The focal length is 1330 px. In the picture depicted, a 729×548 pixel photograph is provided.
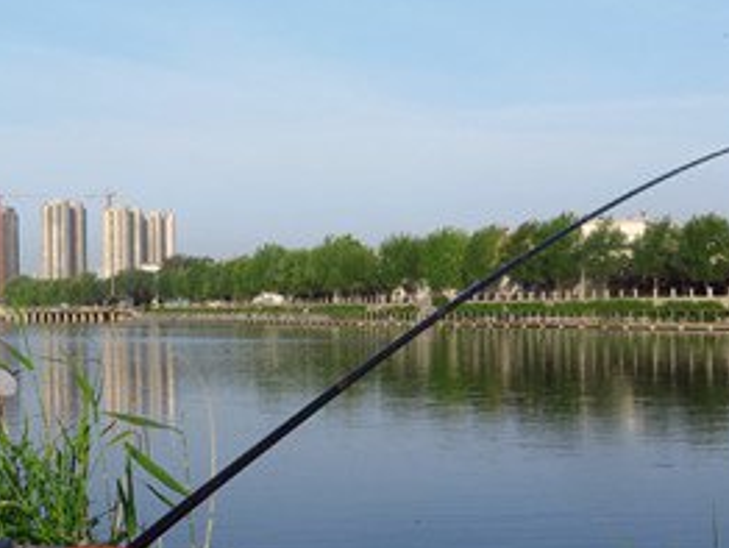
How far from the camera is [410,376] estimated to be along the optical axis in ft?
134

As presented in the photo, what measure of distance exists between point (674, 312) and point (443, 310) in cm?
7809

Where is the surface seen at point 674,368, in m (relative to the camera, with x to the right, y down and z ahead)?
(10.17, 3.14, 43.99)

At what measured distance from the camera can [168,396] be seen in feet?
100

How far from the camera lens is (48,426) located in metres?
5.44

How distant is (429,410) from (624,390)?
7.70 m

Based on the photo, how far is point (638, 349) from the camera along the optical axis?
58274mm

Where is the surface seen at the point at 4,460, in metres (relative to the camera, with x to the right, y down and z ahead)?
(-1.44, 0.75, 5.23)

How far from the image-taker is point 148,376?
38391 millimetres

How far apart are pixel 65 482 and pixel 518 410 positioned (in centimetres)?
2419

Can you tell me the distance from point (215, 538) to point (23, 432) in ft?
28.1

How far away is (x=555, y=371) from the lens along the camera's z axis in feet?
143

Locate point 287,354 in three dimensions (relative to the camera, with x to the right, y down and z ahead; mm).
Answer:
(-3036, 3204, 52293)

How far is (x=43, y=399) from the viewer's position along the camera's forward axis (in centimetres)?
558

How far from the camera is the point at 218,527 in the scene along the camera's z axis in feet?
47.8

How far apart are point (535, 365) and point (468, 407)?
18.1 meters

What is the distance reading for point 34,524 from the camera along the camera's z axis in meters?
5.08
